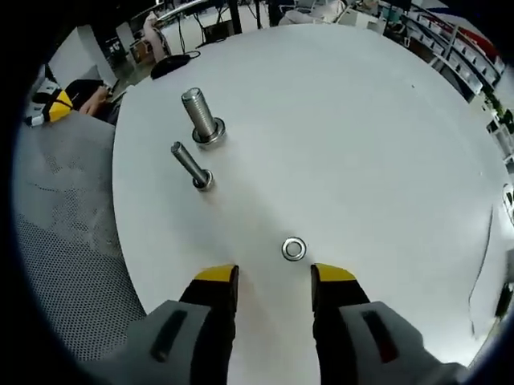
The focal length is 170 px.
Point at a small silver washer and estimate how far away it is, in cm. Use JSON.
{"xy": [291, 241], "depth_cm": 13.5}
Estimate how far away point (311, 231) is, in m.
0.14
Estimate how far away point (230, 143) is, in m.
0.18
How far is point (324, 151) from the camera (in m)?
0.17
